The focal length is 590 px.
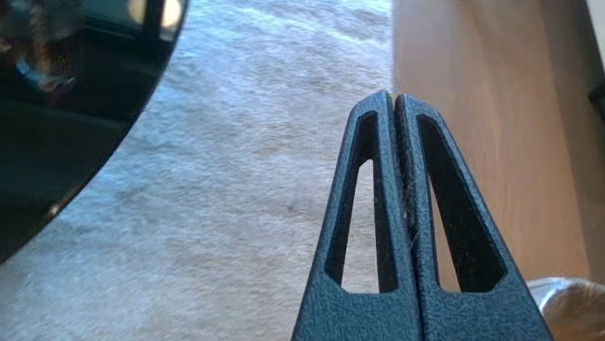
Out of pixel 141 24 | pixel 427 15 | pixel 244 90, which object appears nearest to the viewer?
pixel 141 24

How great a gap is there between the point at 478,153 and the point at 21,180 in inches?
35.96

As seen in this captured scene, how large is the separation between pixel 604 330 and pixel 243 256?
1.700ft

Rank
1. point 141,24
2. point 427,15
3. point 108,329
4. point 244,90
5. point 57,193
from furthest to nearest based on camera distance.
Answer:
point 427,15 → point 244,90 → point 108,329 → point 141,24 → point 57,193

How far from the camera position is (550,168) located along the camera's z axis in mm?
1200

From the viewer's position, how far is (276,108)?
1059 millimetres

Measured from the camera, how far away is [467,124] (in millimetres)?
1186

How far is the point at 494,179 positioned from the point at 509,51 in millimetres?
375

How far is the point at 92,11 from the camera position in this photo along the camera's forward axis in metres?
0.513

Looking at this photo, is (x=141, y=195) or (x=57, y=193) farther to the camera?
(x=141, y=195)

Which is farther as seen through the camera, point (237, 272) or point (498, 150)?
point (498, 150)

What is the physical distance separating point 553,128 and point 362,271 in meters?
0.610

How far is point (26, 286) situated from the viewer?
81.2 centimetres

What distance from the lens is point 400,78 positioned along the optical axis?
46.65 inches

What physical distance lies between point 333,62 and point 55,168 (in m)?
0.779

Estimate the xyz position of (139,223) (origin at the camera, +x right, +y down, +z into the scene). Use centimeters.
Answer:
(-24.0, 7.7, 89.2)

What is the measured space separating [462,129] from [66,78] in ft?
2.824

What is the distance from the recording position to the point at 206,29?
43.02 inches

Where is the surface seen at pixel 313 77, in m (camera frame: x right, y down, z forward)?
(0.023, -0.180, 1.114)

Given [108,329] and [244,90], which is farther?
[244,90]

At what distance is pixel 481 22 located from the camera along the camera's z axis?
1.350 meters

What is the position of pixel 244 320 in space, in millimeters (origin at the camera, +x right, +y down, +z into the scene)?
(-82, 216, 872)

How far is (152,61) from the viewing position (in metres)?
0.509
